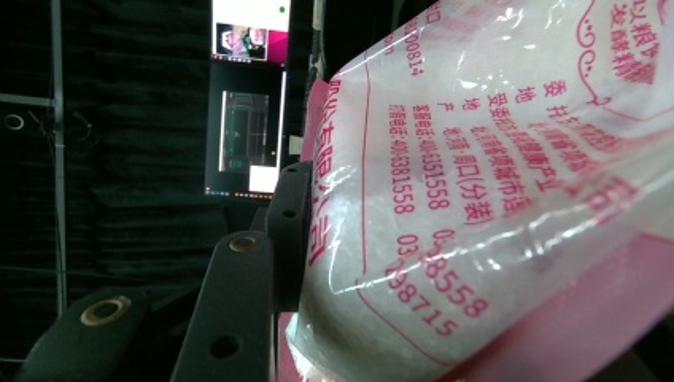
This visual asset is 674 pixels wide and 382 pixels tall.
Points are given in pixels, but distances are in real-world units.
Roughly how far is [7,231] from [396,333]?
12.788 ft

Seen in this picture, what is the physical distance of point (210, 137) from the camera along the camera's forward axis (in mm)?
2180

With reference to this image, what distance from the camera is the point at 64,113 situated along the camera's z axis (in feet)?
8.883

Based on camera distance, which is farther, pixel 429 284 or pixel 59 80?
pixel 59 80

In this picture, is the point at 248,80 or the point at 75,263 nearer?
the point at 248,80

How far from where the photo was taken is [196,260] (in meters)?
3.038

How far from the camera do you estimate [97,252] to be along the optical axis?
2.962 m

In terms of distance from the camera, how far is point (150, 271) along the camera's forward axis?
304.0 centimetres

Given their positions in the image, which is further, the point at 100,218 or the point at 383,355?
the point at 100,218

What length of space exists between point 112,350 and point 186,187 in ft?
10.216

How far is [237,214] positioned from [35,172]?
165.3 cm

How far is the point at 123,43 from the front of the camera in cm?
265.5

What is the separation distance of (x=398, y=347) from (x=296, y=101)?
2207 millimetres

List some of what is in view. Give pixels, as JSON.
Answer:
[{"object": "film", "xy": [495, 198]}]

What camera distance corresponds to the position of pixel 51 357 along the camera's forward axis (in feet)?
0.166

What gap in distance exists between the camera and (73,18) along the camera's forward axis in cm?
258.4

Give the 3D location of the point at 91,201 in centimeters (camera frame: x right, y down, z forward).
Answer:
(-205.4, 8.3, 286.4)

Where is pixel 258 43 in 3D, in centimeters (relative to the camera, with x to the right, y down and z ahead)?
(-47.4, -88.9, 207.2)
